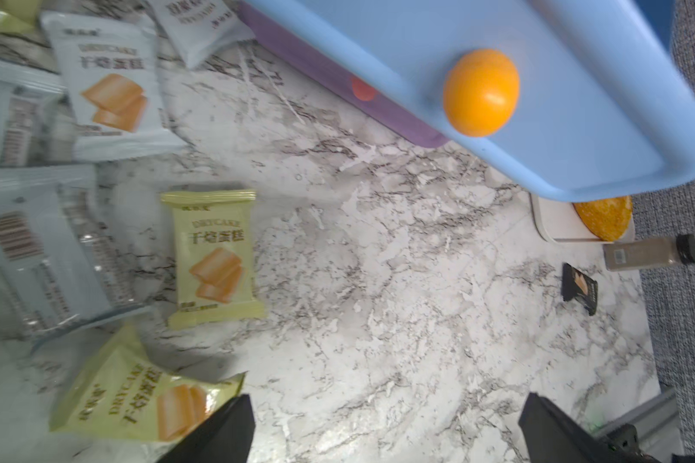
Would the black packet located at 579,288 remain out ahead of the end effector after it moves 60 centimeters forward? no
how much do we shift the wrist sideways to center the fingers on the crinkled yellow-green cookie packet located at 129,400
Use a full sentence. The side-to-side move that centers the gripper on the crinkled yellow-green cookie packet located at 129,400 is 13.2 centimeters to the left.
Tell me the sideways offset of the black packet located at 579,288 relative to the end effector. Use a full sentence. To line the gripper up with the black packet located at 579,288, it needs to move 26.7 centimeters to the right.
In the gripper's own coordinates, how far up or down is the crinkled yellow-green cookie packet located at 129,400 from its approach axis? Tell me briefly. Move 4.6 centimeters down.
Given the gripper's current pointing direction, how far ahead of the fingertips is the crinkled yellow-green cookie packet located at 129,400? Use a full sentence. In the gripper's forward direction, the gap from the tips to the crinkled yellow-green cookie packet located at 129,400 measures 3.7 centimeters.
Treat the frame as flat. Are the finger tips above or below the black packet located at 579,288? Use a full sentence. In the frame, the finger tips are below the black packet located at 579,288.
